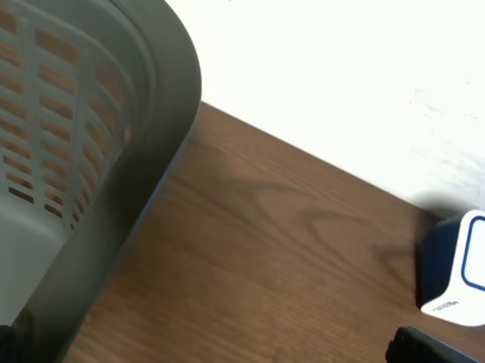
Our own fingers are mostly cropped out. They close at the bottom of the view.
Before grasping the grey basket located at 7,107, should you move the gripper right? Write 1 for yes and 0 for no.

0

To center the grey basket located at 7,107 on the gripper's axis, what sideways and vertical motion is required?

129mm to the left / 23mm up

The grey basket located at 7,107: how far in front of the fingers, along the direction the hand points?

194mm

